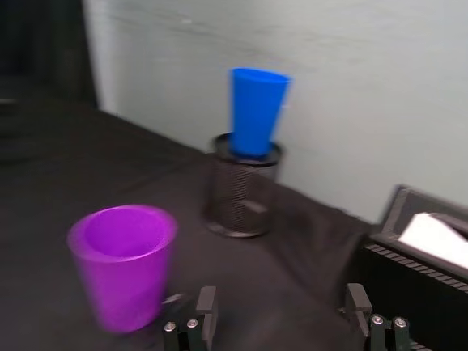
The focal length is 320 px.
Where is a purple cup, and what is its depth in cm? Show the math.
Location: (119, 244)
Edge pixels: (112, 207), (154, 318)
Size in the image = sqrt((154 - 112)**2 + (318 - 207)**2) = 119 px
Actual size ~ 9.3 cm
Depth = focal length * actual size / size in the image = 320 * 9.3 / 119 = 25.0 cm
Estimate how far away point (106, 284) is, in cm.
20.2
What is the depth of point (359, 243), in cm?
40.0
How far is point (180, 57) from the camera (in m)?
0.88
